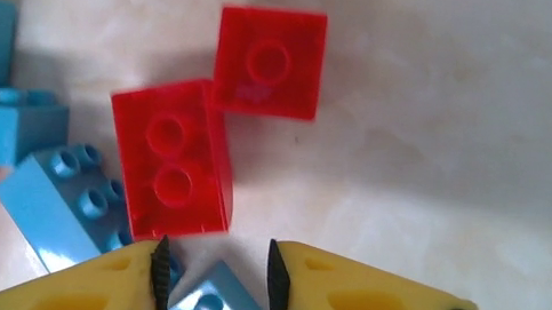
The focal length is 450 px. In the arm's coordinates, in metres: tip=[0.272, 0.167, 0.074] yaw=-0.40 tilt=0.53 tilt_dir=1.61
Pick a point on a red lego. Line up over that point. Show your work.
Red lego: pixel (270, 53)
Spot straight below the gripper: (262, 198)
Gap right in the image ≈ 0.005 m
Gap up in the image ≈ 0.049 m
Image right, in the arm's axes = (cos(yaw), sin(yaw)) = (cos(-0.40), sin(-0.40)) = (0.921, -0.389)
Image up, in the arm's axes = (-sin(yaw), cos(yaw)) = (0.389, 0.921)
Move = gap right × image right + gap up × image up = 0.005 × (0.921, -0.389) + 0.049 × (0.389, 0.921) = (0.024, 0.043) m
New position = tip + move = (0.272, 0.167) + (0.024, 0.043) = (0.296, 0.210) m
Length of the move = √(0.024² + 0.043²) = 0.049 m
Lined up to begin with (within 0.02 m)? 0.049 ≥ 0.02, so no
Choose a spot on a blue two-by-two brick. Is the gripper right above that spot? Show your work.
Blue two-by-two brick: pixel (68, 208)
Spot straight below the gripper: (262, 198)
Gap right in the image ≈ -0.056 m
Gap up in the image ≈ 0.001 m
Image right, in the arm's axes = (cos(yaw), sin(yaw)) = (cos(-0.40), sin(-0.40)) = (0.921, -0.389)
Image up, in the arm's axes = (-sin(yaw), cos(yaw)) = (0.389, 0.921)
Move = gap right × image right + gap up × image up = -0.056 × (0.921, -0.389) + 0.001 × (0.389, 0.921) = (-0.051, 0.023) m
New position = tip + move = (0.272, 0.167) + (-0.051, 0.023) = (0.221, 0.190) m
Length of the move = √((-0.051)² + 0.023²) = 0.056 m
Lined up (within 0.02 m)? 0.056 ≥ 0.02, so no
